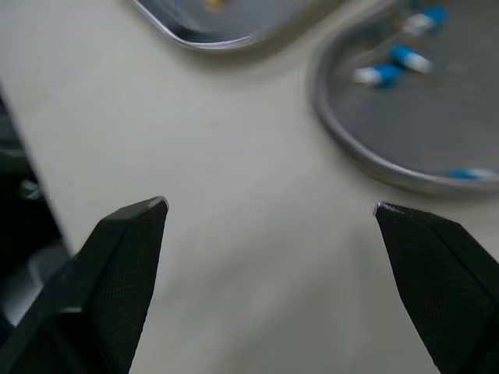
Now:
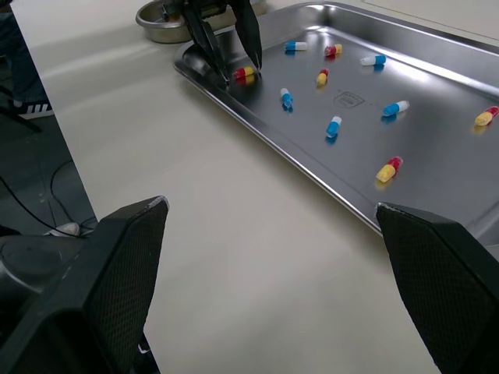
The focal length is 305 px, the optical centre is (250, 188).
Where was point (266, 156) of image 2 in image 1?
out of view
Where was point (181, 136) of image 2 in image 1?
out of view
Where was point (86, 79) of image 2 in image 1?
out of view
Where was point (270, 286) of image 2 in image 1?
[92, 85]
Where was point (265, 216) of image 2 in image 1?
[101, 39]
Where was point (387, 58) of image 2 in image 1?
out of view
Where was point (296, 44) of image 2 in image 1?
out of view
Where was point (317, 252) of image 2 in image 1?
[132, 58]
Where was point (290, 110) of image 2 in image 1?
out of view
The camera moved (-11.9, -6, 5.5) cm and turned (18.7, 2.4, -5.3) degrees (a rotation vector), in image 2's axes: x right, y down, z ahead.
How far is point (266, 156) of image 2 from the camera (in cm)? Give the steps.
Same point in image 1: out of view, so can't triangulate
Depth ≈ 21.9 cm
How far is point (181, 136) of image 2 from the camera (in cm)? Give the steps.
Same point in image 1: out of view, so can't triangulate
Depth ≈ 24.3 cm
